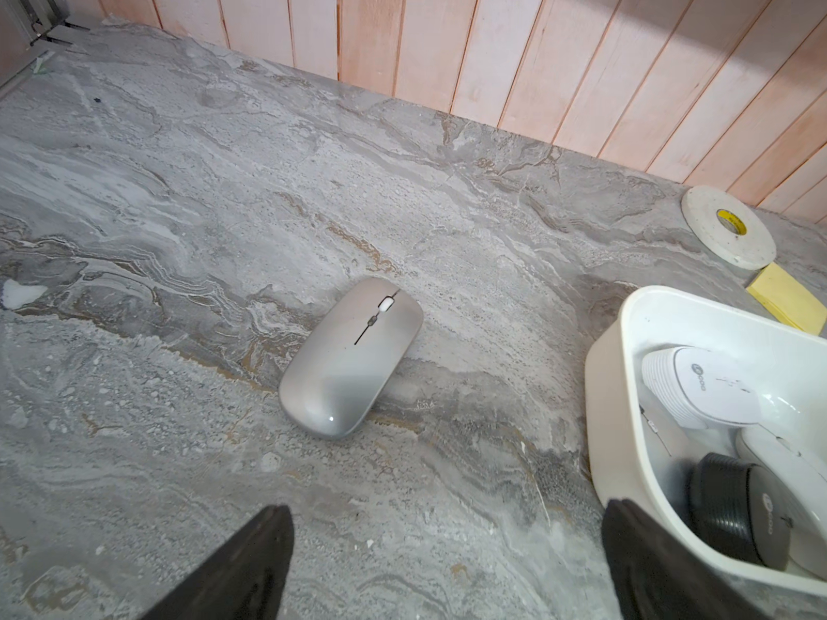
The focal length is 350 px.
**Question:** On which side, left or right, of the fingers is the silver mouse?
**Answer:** left

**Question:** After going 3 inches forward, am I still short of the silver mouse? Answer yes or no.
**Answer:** Yes

